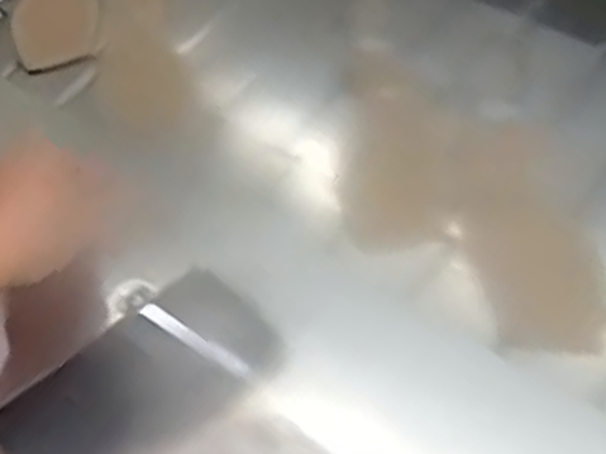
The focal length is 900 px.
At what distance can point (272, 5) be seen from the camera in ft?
2.585

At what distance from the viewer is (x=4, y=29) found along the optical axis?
795mm

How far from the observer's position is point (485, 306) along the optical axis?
59.3 centimetres

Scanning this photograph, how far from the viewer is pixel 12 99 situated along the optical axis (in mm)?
726

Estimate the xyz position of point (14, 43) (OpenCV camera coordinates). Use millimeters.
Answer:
(-256, -163, 771)

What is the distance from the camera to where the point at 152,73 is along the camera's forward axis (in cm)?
74.8

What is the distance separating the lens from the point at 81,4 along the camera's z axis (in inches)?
31.67

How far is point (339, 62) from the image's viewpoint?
0.737 metres

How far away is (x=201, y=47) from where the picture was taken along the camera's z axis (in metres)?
0.766

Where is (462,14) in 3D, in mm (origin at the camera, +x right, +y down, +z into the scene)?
(122, -169, 758)

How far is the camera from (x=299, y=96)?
2.338 feet

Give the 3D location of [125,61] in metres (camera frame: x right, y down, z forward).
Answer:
(-0.153, -0.142, 0.762)
